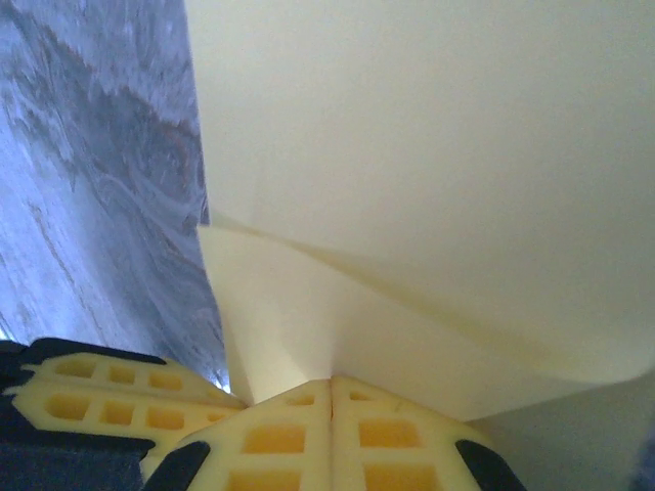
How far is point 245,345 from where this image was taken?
0.388ft

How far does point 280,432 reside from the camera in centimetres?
7.1

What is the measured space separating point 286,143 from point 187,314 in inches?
3.19

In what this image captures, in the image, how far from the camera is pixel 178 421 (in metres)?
0.110

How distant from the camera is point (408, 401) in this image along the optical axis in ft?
0.255

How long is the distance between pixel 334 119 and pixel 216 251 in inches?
2.28

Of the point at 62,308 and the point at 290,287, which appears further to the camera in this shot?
the point at 62,308

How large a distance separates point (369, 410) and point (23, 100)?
234 millimetres

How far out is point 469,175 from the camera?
0.201ft

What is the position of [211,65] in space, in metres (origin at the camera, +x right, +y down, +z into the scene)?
(-0.028, -0.043, 0.095)

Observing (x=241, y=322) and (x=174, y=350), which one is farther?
(x=174, y=350)

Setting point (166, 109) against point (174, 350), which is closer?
point (166, 109)

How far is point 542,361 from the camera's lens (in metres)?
0.061

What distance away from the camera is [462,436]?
0.209ft

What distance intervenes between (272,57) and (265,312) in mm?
62

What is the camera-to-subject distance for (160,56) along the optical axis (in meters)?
0.109

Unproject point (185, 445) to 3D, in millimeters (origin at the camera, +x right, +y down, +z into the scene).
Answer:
(-23, 32, 63)
